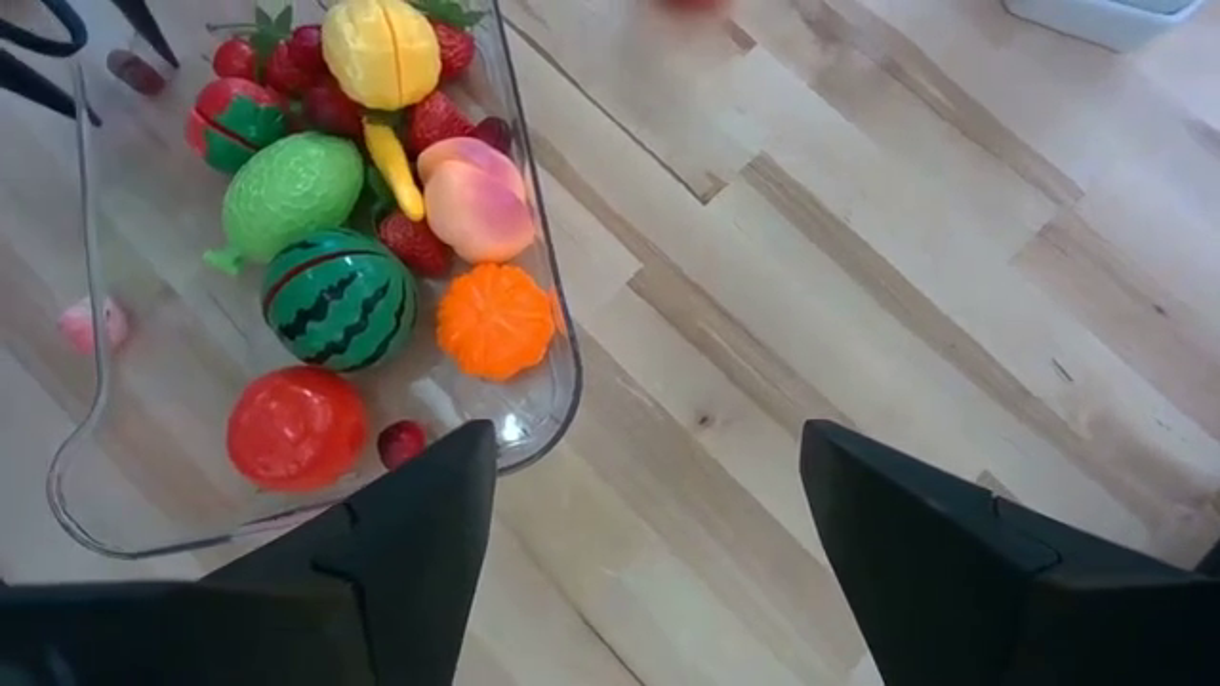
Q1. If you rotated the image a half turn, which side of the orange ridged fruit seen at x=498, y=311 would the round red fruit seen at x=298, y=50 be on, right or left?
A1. Right

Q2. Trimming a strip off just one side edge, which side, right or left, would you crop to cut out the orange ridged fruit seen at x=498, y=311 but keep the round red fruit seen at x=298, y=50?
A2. Right

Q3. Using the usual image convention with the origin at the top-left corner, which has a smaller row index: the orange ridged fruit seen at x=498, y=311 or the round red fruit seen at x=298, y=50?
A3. The round red fruit

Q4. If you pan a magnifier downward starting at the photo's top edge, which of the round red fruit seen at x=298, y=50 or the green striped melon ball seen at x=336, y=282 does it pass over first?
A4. The round red fruit

